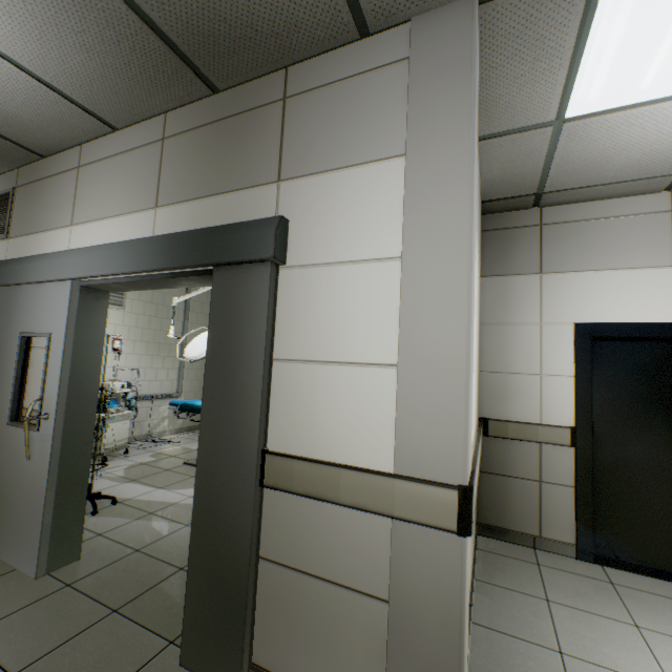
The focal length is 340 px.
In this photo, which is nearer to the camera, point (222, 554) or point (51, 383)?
point (222, 554)

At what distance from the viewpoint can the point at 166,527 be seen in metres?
3.14

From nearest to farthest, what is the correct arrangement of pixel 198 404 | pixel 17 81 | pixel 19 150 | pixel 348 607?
pixel 348 607, pixel 17 81, pixel 19 150, pixel 198 404

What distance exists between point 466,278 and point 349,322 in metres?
0.56

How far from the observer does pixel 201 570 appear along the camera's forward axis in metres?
1.76

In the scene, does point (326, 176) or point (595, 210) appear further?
point (595, 210)

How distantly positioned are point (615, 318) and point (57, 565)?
4.98 m

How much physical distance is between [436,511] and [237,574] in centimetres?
106

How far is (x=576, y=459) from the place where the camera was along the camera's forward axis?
304 centimetres

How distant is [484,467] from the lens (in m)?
3.38

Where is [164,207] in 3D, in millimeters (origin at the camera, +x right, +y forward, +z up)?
(-1166, 2281, 873)

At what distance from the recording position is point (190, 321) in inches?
287

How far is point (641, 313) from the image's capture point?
9.80 feet

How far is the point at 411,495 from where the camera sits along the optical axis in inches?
54.7

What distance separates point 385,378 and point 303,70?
1783mm

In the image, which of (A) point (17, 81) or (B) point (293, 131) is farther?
(A) point (17, 81)

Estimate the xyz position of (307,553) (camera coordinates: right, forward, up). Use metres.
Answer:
(-0.14, 1.60, -1.04)

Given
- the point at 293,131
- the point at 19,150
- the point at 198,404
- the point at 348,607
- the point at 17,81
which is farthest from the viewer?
the point at 198,404

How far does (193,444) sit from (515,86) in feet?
21.6

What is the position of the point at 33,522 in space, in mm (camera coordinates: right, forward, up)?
(-2175, 2412, -1338)

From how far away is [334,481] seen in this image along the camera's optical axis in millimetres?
1533

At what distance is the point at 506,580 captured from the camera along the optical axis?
2623 mm

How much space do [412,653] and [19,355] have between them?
11.0ft
